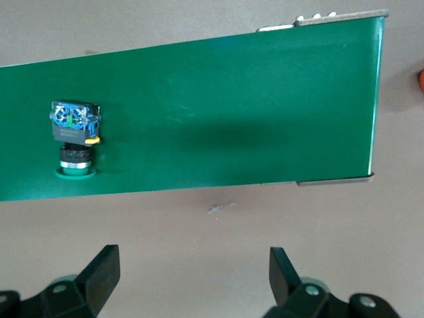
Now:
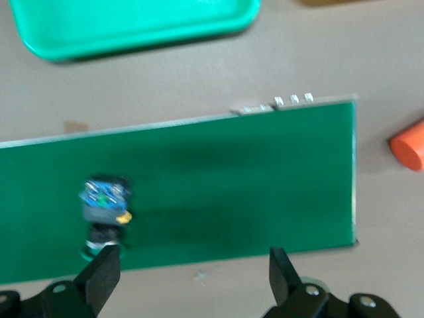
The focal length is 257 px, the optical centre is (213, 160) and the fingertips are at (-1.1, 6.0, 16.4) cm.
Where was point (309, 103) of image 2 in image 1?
[332, 17]
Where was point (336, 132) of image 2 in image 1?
[358, 51]
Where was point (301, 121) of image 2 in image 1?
[322, 37]
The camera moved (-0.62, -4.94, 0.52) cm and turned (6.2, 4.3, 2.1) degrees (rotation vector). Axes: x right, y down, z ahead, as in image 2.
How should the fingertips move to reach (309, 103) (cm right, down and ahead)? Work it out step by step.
In image 1: (332, 17)
Lens distortion: small
Corrected for the turn = (332, 17) rotated by (-6.2, -4.3, -2.1) degrees = (300, 51)
Shift in y = 51 - 103 = -52 px
Pixels from centre = 51 - 160 = -109 px
Depth = (focal length × move down - pixels from centre × move ahead) / shift = (257 × (-4.94) - (-109) × 0.52) / (-52) = (-1269.58 - (-56.68)) / (-52) = -1212.9 / (-52) = 23.3 cm
Right of the camera = (x - centre x) × depth / focal length = (309 - 213) × 23.3 / 257 = 8.7 cm
Down from the camera = (y - centre y) × depth / focal length = (103 - 160) × 23.3 / 257 = -5.2 cm
From the fingertips = (right, down, depth) - fingertips = (8.7, -5.2, 23.3) - (-1.1, 6.0, 16.4) = (9.8, -11.2, 6.9) cm
Between the fingers? no
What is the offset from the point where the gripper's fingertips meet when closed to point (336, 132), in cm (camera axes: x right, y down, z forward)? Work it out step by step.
In image 1: (358, 51)
Lens distortion: small
Corrected for the turn = (358, 51) rotated by (-6.2, -4.3, -2.1) degrees = (325, 81)
Shift in y = 81 - 132 = -51 px
Pixels from centre = 81 - 160 = -79 px
Depth = (focal length × move down - pixels from centre × move ahead) / shift = (257 × (-4.94) - (-79) × 0.52) / (-51) = (-1269.58 - (-41.08)) / (-51) = -1228.5 / (-51) = 24.1 cm
Right of the camera = (x - centre x) × depth / focal length = (336 - 213) × 24.1 / 257 = 11.5 cm
Down from the camera = (y - centre y) × depth / focal length = (132 - 160) × 24.1 / 257 = -2.6 cm
From the fingertips = (right, down, depth) - fingertips = (11.5, -2.6, 24.1) - (-1.1, 6.0, 16.4) = (12.6, -8.6, 7.7) cm
Between the fingers? no
